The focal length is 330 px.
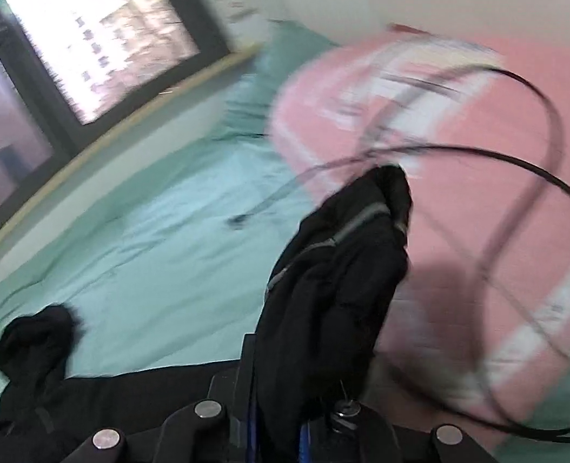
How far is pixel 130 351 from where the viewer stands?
1.183 ft

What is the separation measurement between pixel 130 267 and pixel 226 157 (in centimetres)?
29.9

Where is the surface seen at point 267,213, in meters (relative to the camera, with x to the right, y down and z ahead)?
(-0.023, -0.025, 0.447)

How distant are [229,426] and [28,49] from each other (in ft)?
4.104

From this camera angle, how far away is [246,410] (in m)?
0.073

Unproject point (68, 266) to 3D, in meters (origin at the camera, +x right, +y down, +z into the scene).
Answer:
(-0.523, 0.074, 0.687)

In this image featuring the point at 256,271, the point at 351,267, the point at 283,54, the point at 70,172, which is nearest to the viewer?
the point at 351,267

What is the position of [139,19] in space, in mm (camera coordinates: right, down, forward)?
(-451, -686, 833)

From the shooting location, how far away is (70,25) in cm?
76.2

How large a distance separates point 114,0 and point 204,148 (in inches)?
25.92

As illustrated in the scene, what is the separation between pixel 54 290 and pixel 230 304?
0.558m

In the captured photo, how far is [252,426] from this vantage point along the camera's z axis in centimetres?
7.0

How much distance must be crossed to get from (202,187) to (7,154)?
877 millimetres

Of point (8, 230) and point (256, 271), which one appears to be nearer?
point (256, 271)

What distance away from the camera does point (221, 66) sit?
0.853 meters

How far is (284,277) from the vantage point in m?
0.095

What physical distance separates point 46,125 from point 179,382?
1024 mm

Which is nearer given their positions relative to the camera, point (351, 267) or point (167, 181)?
point (351, 267)

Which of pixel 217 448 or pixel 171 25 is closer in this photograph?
pixel 217 448

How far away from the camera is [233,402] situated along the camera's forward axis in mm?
76

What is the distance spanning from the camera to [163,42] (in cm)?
88.5

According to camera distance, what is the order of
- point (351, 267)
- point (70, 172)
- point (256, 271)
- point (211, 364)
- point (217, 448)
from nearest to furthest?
point (217, 448) → point (351, 267) → point (211, 364) → point (256, 271) → point (70, 172)

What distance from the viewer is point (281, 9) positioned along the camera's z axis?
770 millimetres
